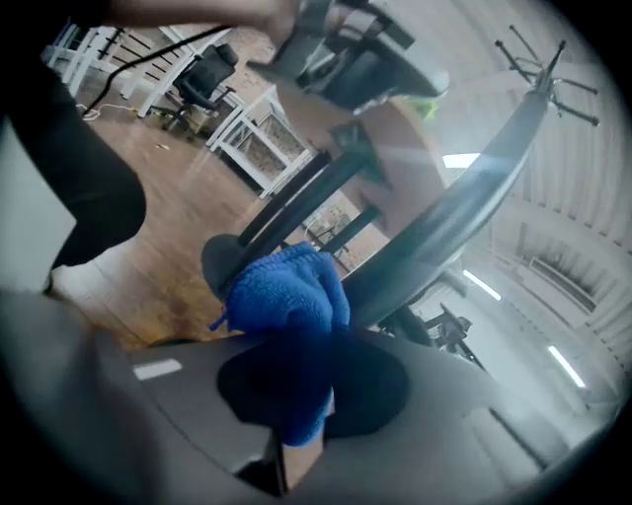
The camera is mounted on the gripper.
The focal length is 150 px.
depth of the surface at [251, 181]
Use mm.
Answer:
2010 millimeters
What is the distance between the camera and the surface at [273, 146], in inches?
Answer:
64.4 inches
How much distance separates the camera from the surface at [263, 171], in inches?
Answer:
87.5 inches
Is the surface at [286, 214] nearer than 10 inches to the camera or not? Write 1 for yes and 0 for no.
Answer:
0
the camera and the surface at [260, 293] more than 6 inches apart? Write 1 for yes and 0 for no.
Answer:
0
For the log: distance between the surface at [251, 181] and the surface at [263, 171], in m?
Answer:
0.368 meters
